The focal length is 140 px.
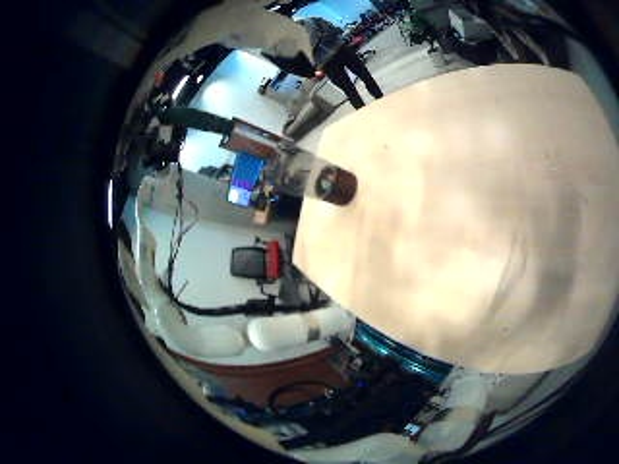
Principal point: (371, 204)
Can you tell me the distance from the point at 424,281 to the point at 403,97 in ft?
1.777

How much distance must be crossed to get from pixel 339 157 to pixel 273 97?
4.220 m

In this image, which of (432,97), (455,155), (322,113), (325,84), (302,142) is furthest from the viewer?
(302,142)

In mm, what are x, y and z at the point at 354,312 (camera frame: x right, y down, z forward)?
(-47, 305, 349)

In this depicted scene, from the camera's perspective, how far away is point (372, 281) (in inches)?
13.41

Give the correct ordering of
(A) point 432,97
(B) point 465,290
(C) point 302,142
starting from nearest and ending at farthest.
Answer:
(B) point 465,290 < (A) point 432,97 < (C) point 302,142

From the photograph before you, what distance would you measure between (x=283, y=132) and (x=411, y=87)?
12.324 feet

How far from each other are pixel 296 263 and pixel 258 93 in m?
4.427

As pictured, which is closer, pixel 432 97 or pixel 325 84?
pixel 432 97

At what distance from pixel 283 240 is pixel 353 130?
2.479 metres

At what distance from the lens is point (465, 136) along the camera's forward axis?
0.269 metres

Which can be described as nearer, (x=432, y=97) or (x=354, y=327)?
(x=432, y=97)

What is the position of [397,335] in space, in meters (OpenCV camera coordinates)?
(0.060, 0.303, 0.259)

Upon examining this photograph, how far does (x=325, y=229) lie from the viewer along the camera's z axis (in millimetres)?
517

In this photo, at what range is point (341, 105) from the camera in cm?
237.3

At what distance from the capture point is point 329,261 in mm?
464

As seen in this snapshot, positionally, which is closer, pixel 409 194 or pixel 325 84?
pixel 409 194

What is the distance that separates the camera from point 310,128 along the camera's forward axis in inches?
117.43

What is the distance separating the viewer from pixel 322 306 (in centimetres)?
136.1

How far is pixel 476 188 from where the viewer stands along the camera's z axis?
0.783ft

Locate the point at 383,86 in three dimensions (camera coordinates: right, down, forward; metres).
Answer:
(0.181, -1.746, 1.758)

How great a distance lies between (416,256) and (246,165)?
2.047 m

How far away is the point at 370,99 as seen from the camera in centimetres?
185.2
